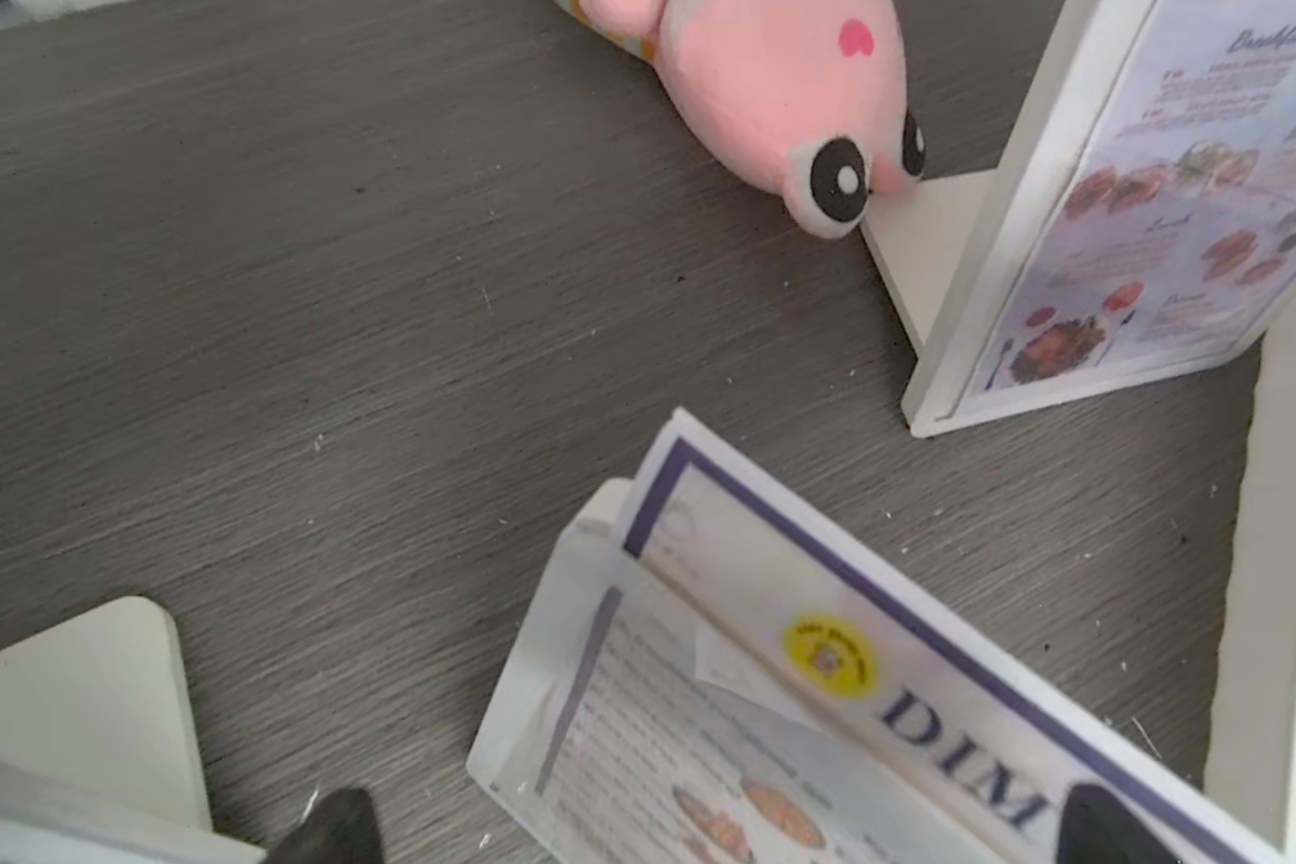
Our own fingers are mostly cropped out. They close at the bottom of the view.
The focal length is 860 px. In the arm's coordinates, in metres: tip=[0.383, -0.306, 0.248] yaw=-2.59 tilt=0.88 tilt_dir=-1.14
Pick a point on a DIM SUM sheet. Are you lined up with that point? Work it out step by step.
DIM SUM sheet: at (835, 666)
Spot straight below the gripper: (640, 795)
Gap right in the picture ≈ 0.021 m
Gap up in the picture ≈ 0.019 m
Picture right, in the arm's axes = (cos(yaw), sin(yaw)) = (cos(-2.59), sin(-2.59)) = (-0.852, -0.524)
Picture up, in the arm's axes = (-sin(yaw), cos(yaw)) = (0.524, -0.852)
Move = gap right × picture right + gap up × picture up = 0.021 × (-0.852, -0.524) + 0.019 × (0.524, -0.852) = (-0.008, -0.027) m
Goal = tip + move = (0.383, -0.306) + (-0.008, -0.027) = (0.375, -0.333) m
Length of the move = √((-0.008)² + (-0.027)²) = 0.028 m
Lined up (within 0.02 m)? 0.028 ≥ 0.02, so no
